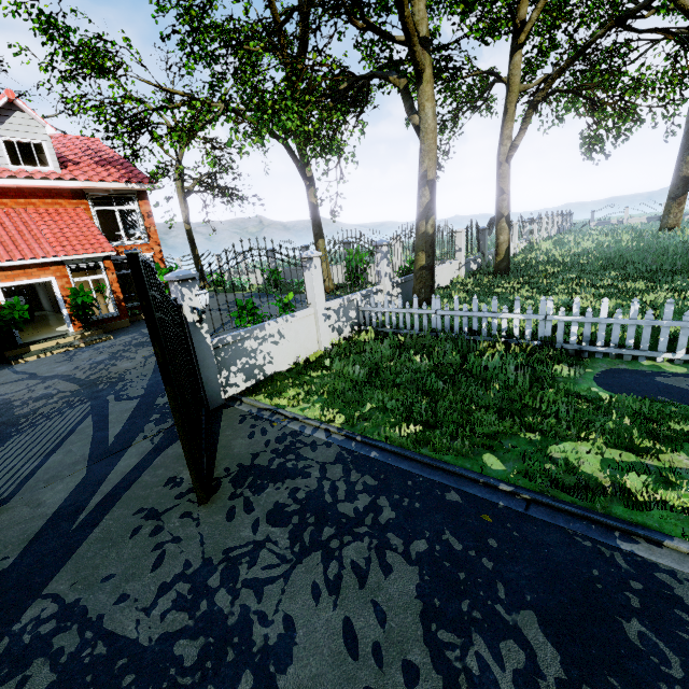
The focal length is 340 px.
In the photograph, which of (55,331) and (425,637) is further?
(55,331)

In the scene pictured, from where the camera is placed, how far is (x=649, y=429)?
4438 mm

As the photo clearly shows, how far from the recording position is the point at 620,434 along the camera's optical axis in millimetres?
4406

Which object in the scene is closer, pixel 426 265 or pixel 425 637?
pixel 425 637

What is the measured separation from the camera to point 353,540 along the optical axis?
3.43 meters

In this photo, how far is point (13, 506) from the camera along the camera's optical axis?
449 centimetres

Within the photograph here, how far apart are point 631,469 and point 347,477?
3.26 metres

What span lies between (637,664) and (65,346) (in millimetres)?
16091

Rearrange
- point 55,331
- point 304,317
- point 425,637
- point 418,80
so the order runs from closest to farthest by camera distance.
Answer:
point 425,637, point 304,317, point 418,80, point 55,331

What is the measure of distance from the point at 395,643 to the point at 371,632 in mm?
188

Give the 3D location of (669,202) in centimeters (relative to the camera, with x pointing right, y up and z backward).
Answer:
(2191, 955, -2325)

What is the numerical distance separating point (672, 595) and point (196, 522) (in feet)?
14.3

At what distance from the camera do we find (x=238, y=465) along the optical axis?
15.8 feet

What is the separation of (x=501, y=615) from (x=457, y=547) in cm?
63

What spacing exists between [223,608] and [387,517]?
1704mm

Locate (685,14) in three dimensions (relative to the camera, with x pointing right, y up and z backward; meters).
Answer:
(19.56, 18.95, -19.78)

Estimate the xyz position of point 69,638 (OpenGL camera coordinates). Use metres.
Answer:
(-2.25, -2.40, -2.81)

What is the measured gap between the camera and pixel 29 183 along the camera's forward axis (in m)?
13.8

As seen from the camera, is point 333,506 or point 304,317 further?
point 304,317

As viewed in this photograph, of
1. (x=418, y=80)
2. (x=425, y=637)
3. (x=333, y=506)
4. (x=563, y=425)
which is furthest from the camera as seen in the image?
(x=418, y=80)

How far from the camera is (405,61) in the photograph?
13922 millimetres

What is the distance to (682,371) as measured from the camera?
583 centimetres

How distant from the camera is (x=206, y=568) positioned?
10.8 ft
